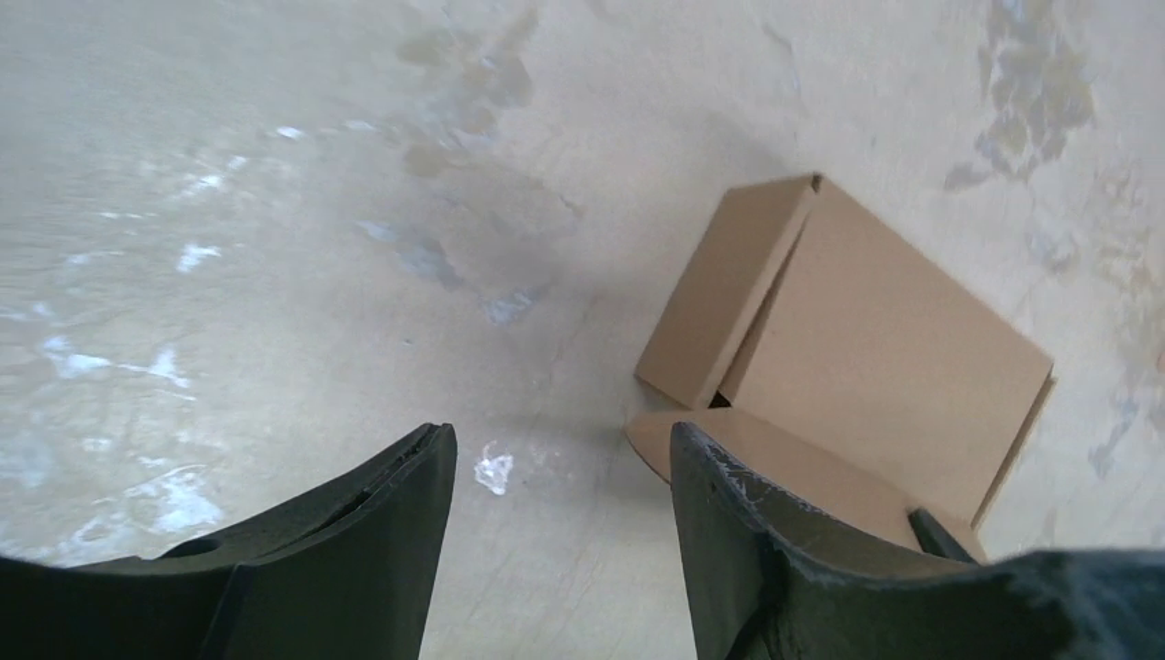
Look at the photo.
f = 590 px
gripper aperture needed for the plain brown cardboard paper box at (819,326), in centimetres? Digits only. 8.5
